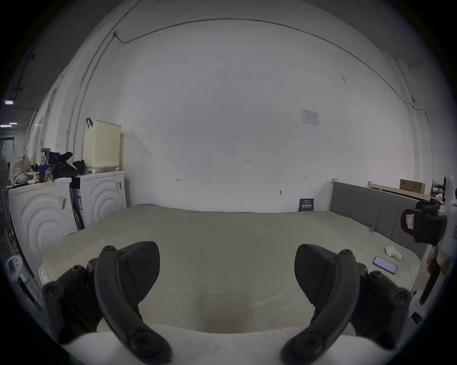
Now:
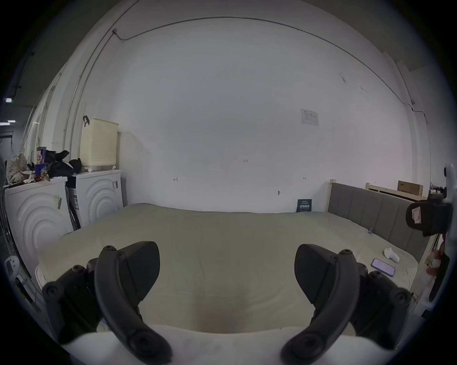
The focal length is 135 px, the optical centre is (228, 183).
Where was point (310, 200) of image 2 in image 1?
[312, 200]
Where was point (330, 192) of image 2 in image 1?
[332, 191]
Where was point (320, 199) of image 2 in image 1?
[321, 198]
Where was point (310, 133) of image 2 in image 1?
[310, 133]
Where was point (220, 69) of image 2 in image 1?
[221, 71]
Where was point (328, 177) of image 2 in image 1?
[329, 176]
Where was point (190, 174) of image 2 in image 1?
[192, 175]
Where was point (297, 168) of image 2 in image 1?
[298, 168]
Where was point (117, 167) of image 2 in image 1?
[120, 169]
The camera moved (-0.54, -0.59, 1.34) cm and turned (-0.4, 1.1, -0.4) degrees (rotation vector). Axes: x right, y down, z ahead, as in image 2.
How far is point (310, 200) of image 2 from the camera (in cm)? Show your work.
Same point in image 1: (312, 200)
Lens distortion: too large to triangulate
Estimated depth ~ 123.0 cm
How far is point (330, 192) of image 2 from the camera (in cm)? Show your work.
Same point in image 1: (332, 191)
Lens distortion: too large to triangulate
Estimated depth ~ 115.0 cm
